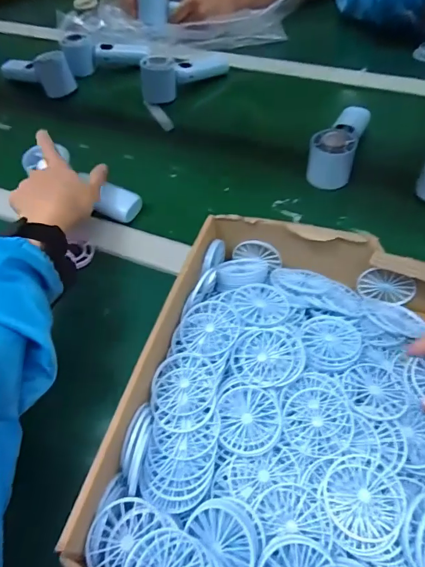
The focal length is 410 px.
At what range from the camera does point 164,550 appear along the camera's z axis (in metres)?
0.255

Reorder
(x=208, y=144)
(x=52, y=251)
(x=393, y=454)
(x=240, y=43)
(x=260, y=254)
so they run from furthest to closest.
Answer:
(x=240, y=43)
(x=208, y=144)
(x=260, y=254)
(x=52, y=251)
(x=393, y=454)

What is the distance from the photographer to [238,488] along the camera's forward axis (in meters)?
0.291

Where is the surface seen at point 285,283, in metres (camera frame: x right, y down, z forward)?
(0.068, 0.000, 0.381)

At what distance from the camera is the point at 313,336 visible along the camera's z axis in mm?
359

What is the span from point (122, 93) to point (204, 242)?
463mm

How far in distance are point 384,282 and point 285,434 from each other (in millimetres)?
177

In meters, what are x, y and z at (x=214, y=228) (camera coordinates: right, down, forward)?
(0.002, -0.054, 0.397)

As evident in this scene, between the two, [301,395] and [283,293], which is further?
[283,293]

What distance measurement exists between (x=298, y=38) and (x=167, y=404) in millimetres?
820

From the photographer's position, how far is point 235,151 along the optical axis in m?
0.638

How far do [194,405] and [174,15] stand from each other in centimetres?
75.6

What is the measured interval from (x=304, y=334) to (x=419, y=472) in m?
0.132

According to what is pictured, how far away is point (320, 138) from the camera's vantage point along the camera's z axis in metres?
0.504

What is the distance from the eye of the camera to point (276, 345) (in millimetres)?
341

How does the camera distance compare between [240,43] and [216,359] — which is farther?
[240,43]

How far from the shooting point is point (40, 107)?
0.700 m

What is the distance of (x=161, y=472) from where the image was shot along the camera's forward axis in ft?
0.959

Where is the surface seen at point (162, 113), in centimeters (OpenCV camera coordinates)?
(-8.0, -27.0, 64.9)

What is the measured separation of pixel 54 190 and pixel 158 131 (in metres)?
0.255

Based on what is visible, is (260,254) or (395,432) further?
(260,254)

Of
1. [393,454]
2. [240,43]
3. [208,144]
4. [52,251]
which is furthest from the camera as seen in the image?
[240,43]

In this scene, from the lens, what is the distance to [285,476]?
0.958ft
